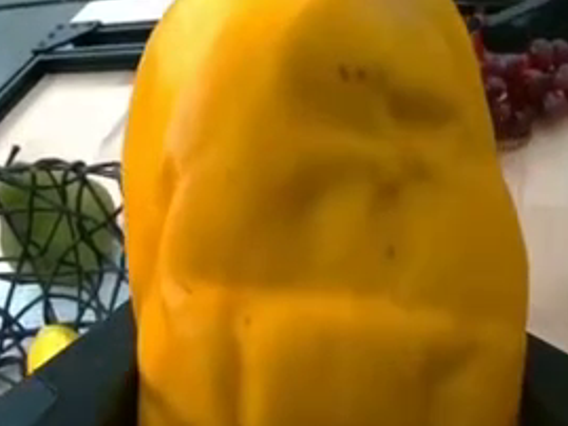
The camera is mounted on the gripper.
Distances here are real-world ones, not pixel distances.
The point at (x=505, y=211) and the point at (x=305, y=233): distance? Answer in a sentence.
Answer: In the real scene, the point at (x=505, y=211) and the point at (x=305, y=233) are separated by 0.023 meters, point to point.
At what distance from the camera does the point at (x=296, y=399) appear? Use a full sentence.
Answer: The distance between the camera and the point at (x=296, y=399) comes out to 0.067 meters.
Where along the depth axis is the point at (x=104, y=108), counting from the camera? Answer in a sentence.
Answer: Relative to the camera, the point at (x=104, y=108) sits at a depth of 0.637 meters.
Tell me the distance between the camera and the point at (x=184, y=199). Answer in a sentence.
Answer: Relative to the camera, the point at (x=184, y=199) sits at a depth of 0.072 meters.
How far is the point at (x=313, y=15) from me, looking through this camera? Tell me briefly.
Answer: The point at (x=313, y=15) sits 0.070 meters from the camera.
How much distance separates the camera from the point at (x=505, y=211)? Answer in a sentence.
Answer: From the viewpoint of this photo, the point at (x=505, y=211) is 0.077 meters away.
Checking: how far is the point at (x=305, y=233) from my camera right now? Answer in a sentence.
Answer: The point at (x=305, y=233) lies at roughly 0.070 meters from the camera.
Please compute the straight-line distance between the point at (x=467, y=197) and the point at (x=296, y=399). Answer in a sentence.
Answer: The point at (x=467, y=197) and the point at (x=296, y=399) sit about 0.028 meters from each other.
